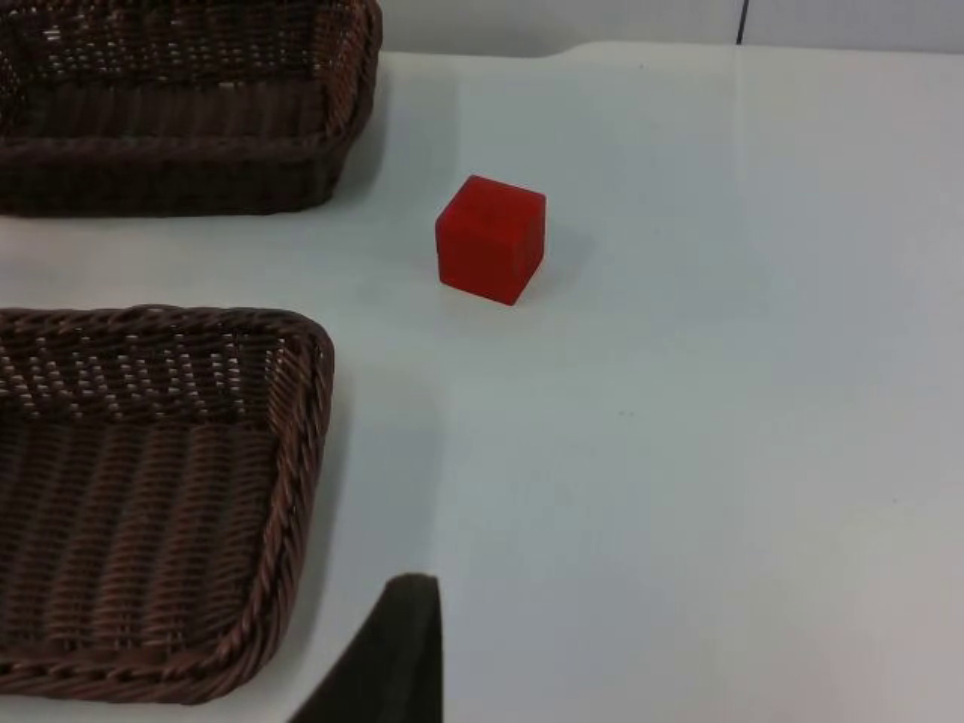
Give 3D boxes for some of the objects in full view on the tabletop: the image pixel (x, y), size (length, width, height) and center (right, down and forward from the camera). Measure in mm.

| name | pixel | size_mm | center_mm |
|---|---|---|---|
| red cube | [491, 235] | [52, 47, 48] | [7, -68, 542] |

